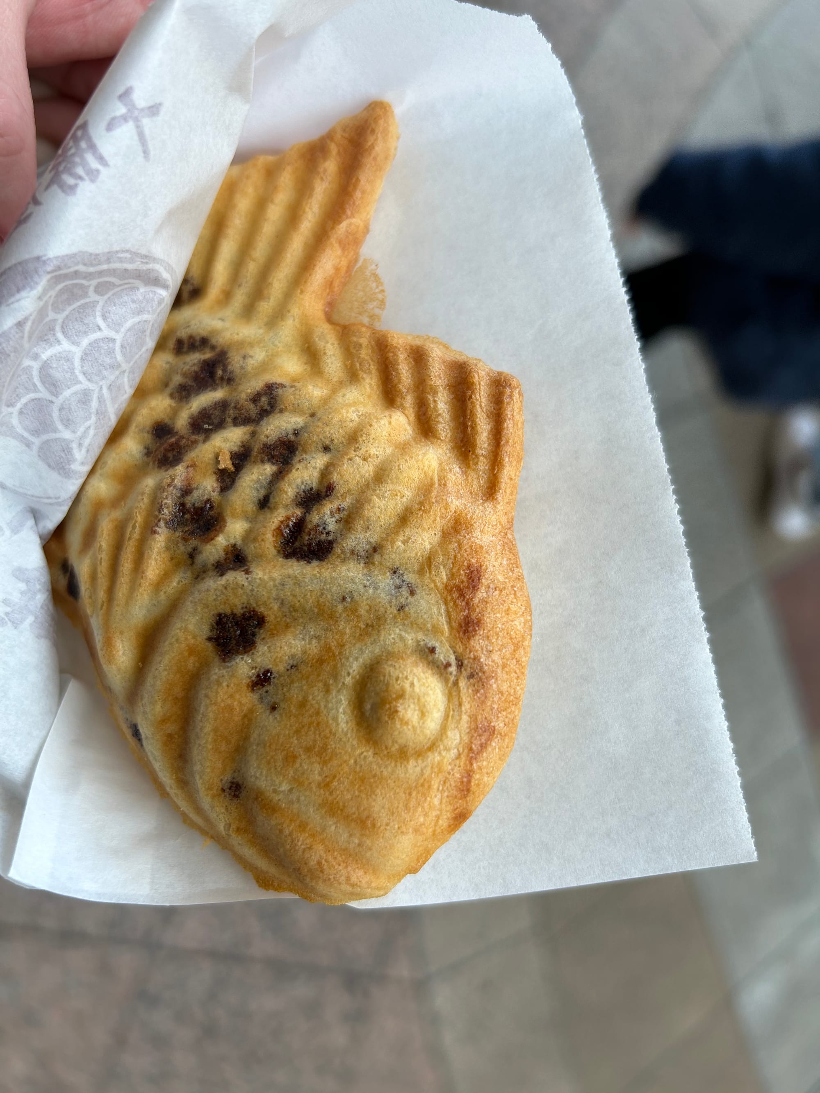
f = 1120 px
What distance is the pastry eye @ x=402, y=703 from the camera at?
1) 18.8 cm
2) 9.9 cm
1
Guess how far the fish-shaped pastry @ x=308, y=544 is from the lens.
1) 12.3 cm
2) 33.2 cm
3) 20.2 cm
3
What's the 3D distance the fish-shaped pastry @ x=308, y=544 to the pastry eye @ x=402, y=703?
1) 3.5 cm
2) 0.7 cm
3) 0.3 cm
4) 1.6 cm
1
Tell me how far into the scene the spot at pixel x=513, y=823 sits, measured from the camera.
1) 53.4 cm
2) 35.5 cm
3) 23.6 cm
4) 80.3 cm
3
